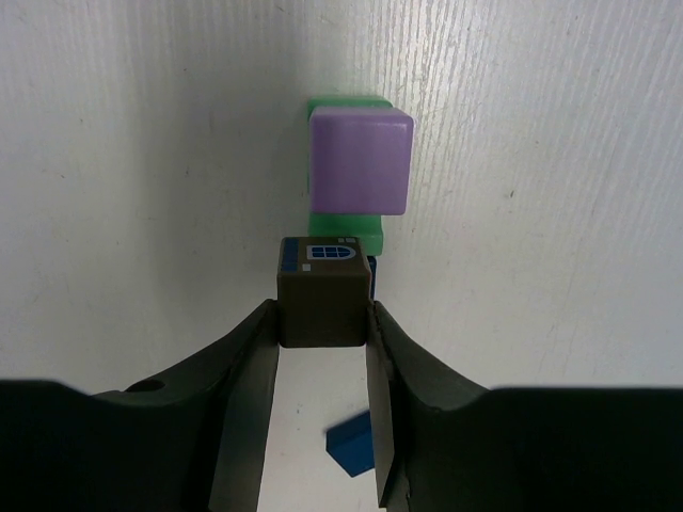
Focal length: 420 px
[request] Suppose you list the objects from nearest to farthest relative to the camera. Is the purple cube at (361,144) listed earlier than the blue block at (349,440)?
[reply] yes
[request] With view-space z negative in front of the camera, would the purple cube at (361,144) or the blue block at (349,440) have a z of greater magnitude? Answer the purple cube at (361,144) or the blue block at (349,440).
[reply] the blue block
